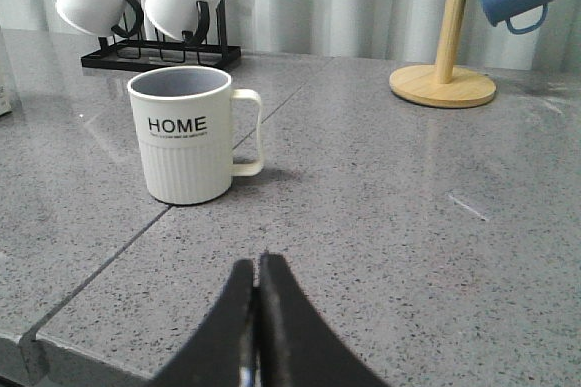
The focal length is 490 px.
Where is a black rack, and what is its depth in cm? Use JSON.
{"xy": [137, 54], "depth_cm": 80.8}
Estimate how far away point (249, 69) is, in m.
0.74
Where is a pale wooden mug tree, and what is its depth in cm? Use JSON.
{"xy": [442, 84], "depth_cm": 61.4}
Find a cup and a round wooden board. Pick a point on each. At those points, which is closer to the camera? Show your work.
Cup: pixel (182, 104), depth ≈ 36.0 cm
Round wooden board: pixel (471, 89), depth ≈ 59.7 cm
Depths: 36.0 < 59.7
Closer: cup
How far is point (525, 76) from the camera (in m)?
0.67
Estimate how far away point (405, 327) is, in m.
0.29
